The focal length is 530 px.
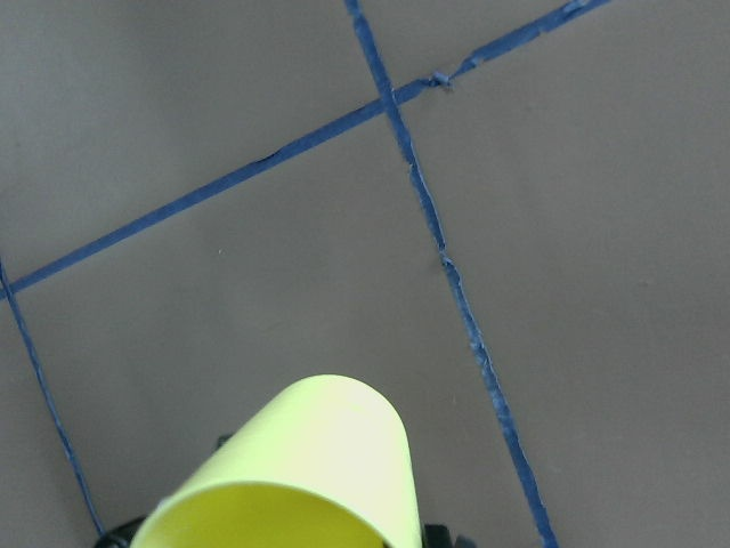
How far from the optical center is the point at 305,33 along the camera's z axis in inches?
14.31

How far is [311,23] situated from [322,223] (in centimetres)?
13.6

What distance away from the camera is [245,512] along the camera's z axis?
0.14 m

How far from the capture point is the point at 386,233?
36.5 cm

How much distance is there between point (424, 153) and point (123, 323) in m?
0.29

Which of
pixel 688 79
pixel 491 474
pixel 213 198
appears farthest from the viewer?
pixel 213 198

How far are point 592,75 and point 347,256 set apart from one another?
19.2cm

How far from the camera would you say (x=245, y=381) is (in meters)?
0.42

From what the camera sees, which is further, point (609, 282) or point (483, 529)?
point (483, 529)

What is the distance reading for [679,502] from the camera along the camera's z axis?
12.91 inches

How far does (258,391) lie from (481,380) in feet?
0.57

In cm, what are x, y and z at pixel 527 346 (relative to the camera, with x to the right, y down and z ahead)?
(10.5, 4.9, 34.5)

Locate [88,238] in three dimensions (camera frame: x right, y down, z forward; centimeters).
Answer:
(-23.8, -2.9, 45.1)

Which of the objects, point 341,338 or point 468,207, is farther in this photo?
point 341,338

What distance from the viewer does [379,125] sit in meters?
0.36

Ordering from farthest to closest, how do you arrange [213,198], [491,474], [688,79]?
[213,198] > [491,474] > [688,79]

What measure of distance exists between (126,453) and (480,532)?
313 mm

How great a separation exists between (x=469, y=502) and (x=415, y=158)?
9.58 inches

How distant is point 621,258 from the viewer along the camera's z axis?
1.048 feet

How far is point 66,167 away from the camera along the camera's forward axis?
0.45 metres

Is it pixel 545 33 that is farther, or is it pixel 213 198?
pixel 213 198

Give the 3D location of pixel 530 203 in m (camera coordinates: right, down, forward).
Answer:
(0.103, -0.043, 0.331)

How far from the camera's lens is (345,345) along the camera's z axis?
0.39 metres
